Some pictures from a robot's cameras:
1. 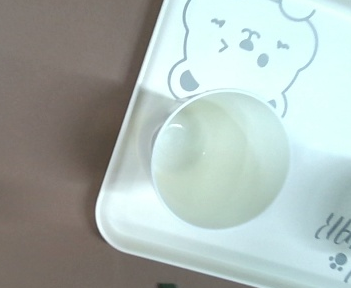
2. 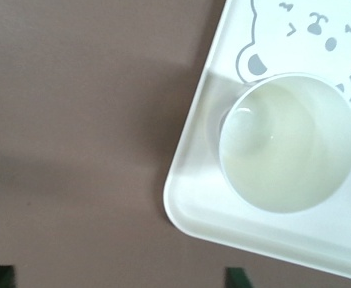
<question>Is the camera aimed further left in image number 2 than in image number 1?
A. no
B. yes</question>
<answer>B.</answer>
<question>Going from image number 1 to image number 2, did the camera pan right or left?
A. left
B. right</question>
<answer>A.</answer>
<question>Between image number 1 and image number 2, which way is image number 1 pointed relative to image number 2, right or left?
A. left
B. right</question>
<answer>B.</answer>
